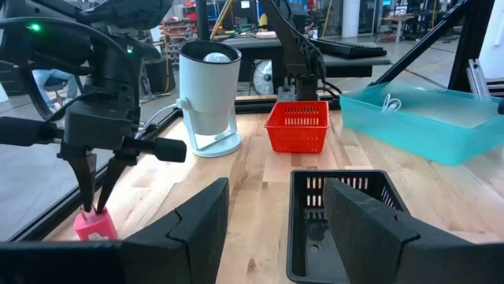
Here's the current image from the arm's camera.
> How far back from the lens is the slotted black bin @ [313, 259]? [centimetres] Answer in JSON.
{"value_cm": 26.3}
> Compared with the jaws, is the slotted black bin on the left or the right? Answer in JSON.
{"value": "right"}
